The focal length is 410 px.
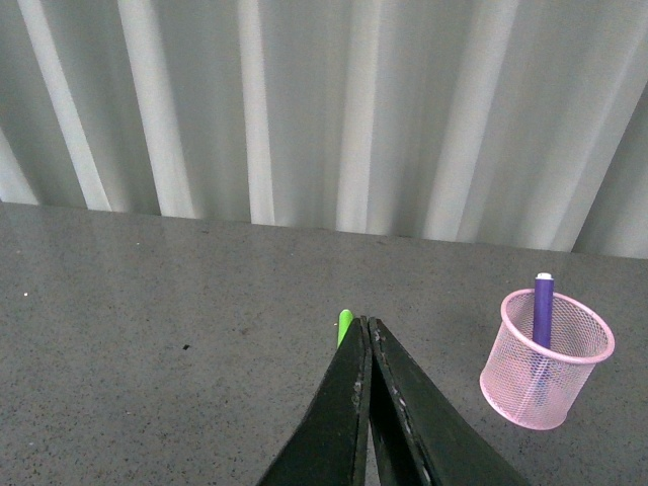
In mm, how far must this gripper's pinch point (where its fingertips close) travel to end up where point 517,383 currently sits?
312

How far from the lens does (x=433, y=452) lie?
6.0 cm

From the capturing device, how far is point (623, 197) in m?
0.627

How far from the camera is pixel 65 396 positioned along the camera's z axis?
1.227 ft

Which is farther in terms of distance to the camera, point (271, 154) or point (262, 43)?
point (271, 154)

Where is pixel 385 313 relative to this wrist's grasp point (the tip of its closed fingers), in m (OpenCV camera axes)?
(0.066, 0.058, 0.395)

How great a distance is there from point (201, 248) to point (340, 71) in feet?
1.072

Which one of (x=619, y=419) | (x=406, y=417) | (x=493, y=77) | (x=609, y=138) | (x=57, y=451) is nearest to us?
(x=406, y=417)

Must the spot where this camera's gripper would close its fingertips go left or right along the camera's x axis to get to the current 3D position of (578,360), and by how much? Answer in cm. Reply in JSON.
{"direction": "right", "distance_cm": 18.9}

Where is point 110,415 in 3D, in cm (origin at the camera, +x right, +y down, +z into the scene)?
(-19.1, 14.9, 35.8)

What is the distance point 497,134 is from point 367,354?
572mm

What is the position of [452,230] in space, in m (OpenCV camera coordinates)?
(0.207, -0.030, 0.653)

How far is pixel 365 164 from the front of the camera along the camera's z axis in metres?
0.591

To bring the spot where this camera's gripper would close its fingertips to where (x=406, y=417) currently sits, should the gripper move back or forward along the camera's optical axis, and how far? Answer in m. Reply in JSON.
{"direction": "back", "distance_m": 0.035}

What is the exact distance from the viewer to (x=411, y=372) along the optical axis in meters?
0.078

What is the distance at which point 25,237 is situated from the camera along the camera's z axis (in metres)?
0.619

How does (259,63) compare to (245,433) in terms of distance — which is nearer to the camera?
(245,433)

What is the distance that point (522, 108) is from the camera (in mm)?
568

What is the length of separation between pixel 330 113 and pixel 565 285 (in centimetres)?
42.1

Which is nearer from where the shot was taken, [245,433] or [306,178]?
[245,433]

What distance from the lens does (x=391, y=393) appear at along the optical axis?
0.240 feet

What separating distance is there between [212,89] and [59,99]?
221mm

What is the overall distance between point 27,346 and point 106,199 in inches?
12.42

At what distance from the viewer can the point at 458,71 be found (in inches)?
21.10

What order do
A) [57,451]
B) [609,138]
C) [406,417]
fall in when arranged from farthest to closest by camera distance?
[609,138] → [57,451] → [406,417]

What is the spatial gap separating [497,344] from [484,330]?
10.8 cm

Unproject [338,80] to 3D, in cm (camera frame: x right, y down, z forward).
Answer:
(2.1, -23.9, 57.2)
